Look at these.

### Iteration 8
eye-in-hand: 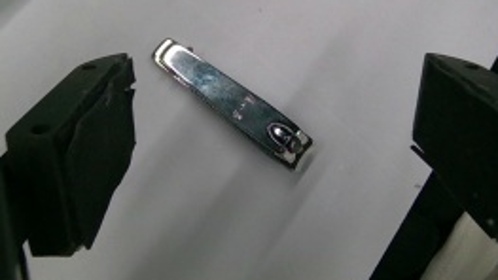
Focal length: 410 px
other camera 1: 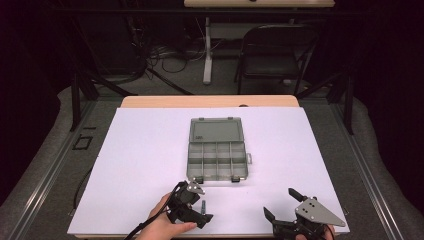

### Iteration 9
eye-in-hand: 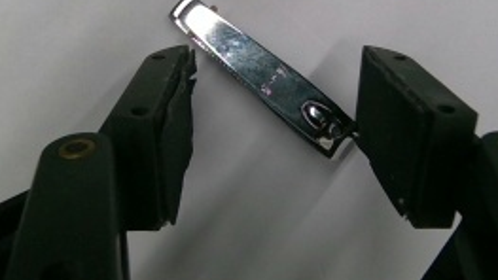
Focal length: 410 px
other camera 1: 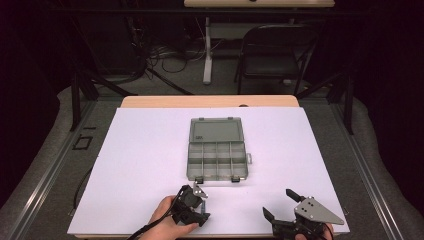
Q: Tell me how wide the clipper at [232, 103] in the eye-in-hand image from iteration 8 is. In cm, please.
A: The clipper at [232, 103] in the eye-in-hand image from iteration 8: about 1.2 cm.
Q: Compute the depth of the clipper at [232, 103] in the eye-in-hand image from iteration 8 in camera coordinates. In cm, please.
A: Roughly 12.6 cm.
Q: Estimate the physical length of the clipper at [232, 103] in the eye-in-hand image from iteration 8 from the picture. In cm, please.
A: Roughly 5.7 cm.
